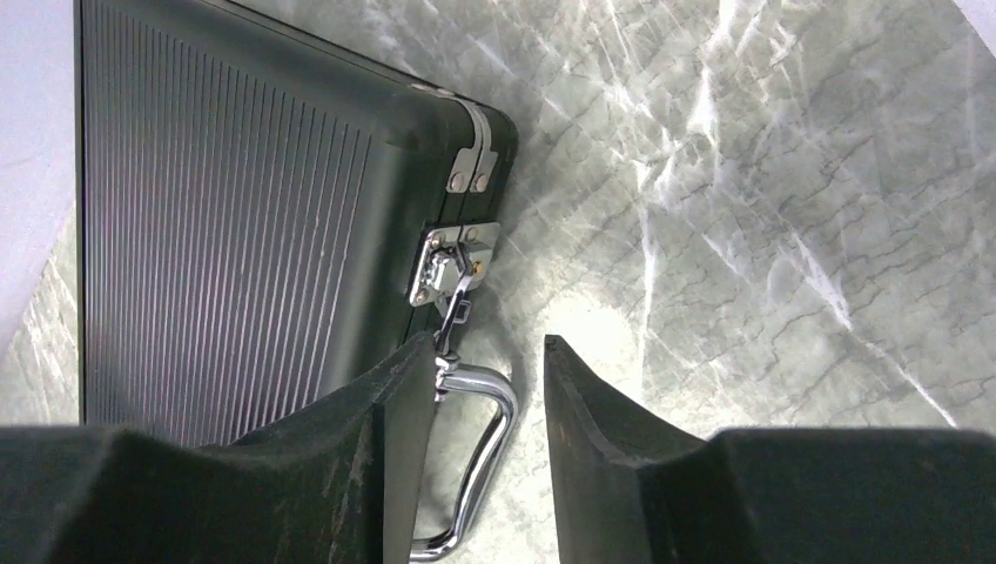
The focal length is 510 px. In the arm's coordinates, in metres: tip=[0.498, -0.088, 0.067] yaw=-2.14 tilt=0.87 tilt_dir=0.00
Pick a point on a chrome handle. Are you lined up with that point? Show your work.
Chrome handle: at (482, 460)
Spot straight below the gripper: (570, 307)
Error right in the image ≈ -0.037 m
Error up in the image ≈ -0.071 m
Image right, in the arm's axes = (cos(yaw), sin(yaw)) = (cos(-2.14), sin(-2.14)) = (-0.539, -0.842)
Image up, in the arm's axes = (-sin(yaw), cos(yaw)) = (0.842, -0.539)
Move = error right × image right + error up × image up = -0.037 × (-0.539, -0.842) + (-0.071) × (0.842, -0.539) = (-0.040, 0.069) m
Goal = tip + move = (0.498, -0.088) + (-0.040, 0.069) = (0.458, -0.019) m
Length of the move = √((-0.040)² + 0.069²) = 0.080 m
Lined up (within 0.02 m)? 0.080 ≥ 0.02, so no
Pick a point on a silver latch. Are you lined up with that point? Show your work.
Silver latch: at (452, 264)
Spot straight below the gripper: (570, 307)
Error right in the image ≈ -0.023 m
Error up in the image ≈ 0.020 m
Image right, in the arm's axes = (cos(yaw), sin(yaw)) = (cos(-2.14), sin(-2.14)) = (-0.539, -0.842)
Image up, in the arm's axes = (-sin(yaw), cos(yaw)) = (0.842, -0.539)
Move = error right × image right + error up × image up = -0.023 × (-0.539, -0.842) + 0.020 × (0.842, -0.539) = (0.029, 0.009) m
Goal = tip + move = (0.498, -0.088) + (0.029, 0.009) = (0.527, -0.079) m
Length of the move = √(0.029² + 0.009²) = 0.030 m
Lined up (within 0.02 m)? 0.030 ≥ 0.02, so no
